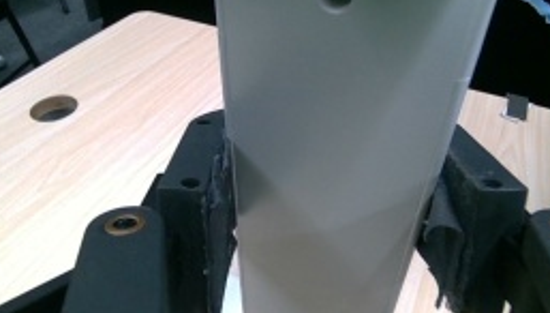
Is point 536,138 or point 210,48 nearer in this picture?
point 536,138

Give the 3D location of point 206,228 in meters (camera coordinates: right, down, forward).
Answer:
(-0.011, 0.012, 0.077)

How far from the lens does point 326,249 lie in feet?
0.310

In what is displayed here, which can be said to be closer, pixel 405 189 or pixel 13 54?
pixel 405 189

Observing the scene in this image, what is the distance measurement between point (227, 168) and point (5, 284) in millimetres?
327

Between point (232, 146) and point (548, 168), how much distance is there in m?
0.445

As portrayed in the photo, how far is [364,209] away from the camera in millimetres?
86

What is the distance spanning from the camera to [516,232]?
77 millimetres

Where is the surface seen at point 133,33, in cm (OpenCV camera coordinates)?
(-19.5, -17.0, 63.5)

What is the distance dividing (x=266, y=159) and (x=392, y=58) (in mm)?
29

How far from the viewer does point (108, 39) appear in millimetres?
621

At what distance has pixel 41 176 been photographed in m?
0.426

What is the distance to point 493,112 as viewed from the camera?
50.6cm

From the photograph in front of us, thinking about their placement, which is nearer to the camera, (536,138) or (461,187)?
(461,187)

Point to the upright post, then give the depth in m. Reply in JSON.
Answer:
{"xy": [343, 148], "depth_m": 0.079}

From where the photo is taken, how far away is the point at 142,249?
0.214 ft

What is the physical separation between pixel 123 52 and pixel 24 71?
4.245 feet

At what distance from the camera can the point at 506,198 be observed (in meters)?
0.075
